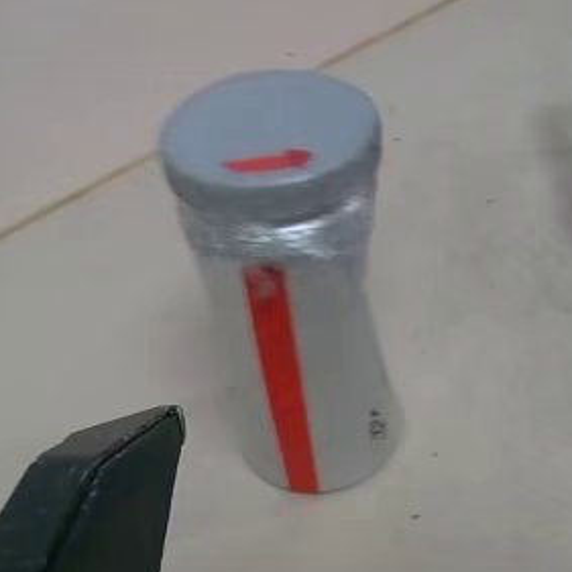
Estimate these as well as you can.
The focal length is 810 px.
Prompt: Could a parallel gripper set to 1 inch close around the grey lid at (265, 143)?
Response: No.

